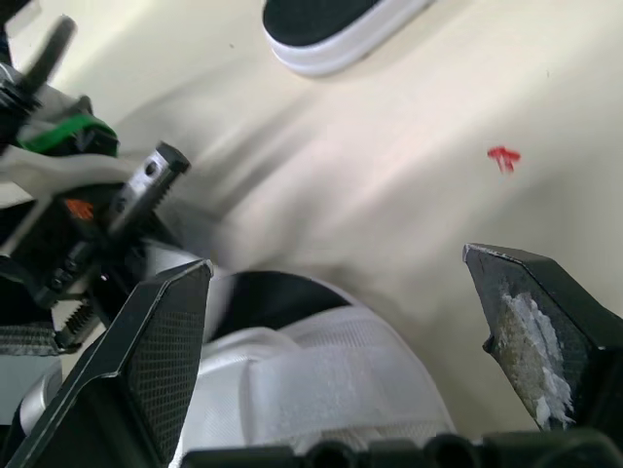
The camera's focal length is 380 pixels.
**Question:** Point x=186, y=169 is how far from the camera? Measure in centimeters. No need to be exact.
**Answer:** 16 cm

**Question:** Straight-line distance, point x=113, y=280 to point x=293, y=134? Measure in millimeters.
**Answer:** 109 mm

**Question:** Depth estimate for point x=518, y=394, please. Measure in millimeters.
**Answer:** 78 mm

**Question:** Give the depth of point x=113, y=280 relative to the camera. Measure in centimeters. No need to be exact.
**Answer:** 16 cm

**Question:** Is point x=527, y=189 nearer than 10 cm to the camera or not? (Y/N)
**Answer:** N

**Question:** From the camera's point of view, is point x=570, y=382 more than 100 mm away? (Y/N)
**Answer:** N

